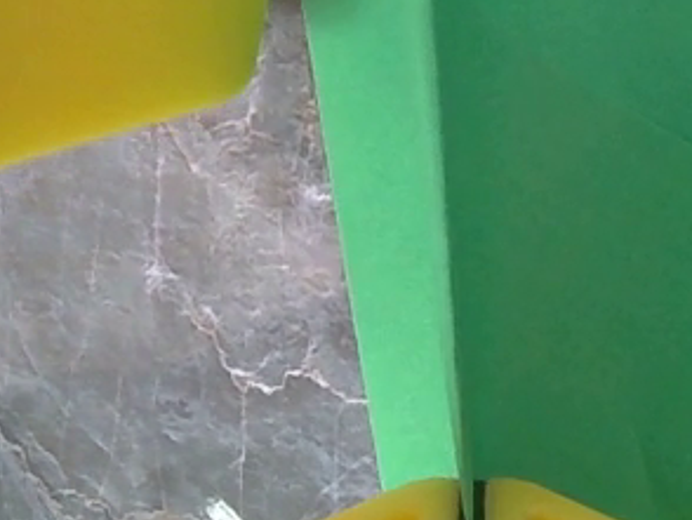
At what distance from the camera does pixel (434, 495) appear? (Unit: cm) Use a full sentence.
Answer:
Pixel (434, 495) lies at roughly 8.7 cm from the camera.
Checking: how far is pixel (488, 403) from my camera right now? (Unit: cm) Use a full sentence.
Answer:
Pixel (488, 403) has a depth from the camera of 10.9 cm.
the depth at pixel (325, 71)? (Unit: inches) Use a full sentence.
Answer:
The distance from the camera to pixel (325, 71) is 5.0 in.
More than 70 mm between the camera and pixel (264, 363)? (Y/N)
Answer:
Y
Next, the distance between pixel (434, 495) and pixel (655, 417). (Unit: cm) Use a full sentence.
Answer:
The direct distance between pixel (434, 495) and pixel (655, 417) works out to 2.8 cm.
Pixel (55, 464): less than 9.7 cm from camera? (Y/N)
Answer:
N
